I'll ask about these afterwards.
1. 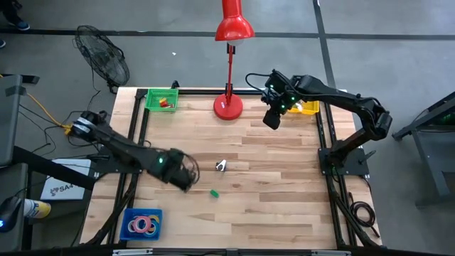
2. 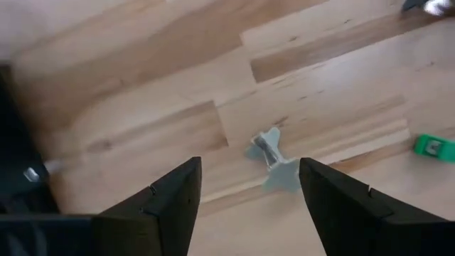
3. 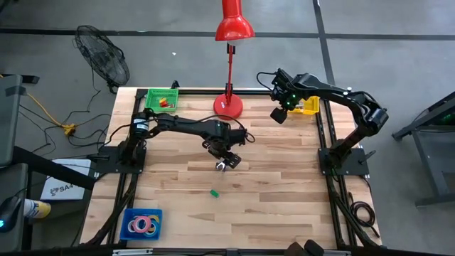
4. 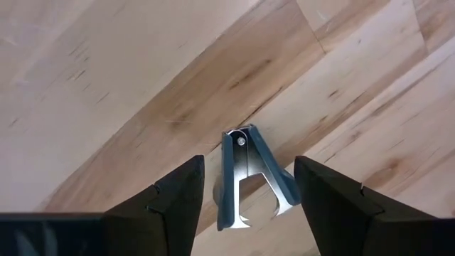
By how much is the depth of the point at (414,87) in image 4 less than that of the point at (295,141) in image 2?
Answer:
64 millimeters
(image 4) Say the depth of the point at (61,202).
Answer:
128 millimeters
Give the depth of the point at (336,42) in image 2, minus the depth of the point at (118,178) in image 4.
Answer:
60 millimeters
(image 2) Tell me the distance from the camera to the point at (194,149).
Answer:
212 millimeters
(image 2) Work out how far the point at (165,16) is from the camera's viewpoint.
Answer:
191 millimeters
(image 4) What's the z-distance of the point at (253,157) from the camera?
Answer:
121 millimeters
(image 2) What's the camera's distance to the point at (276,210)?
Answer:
218 millimeters
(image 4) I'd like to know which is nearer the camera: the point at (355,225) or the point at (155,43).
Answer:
the point at (355,225)
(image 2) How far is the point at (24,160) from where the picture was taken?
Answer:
196 millimeters
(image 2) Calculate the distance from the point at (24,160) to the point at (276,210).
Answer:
228 millimeters
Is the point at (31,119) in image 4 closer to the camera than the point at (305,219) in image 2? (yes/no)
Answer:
yes
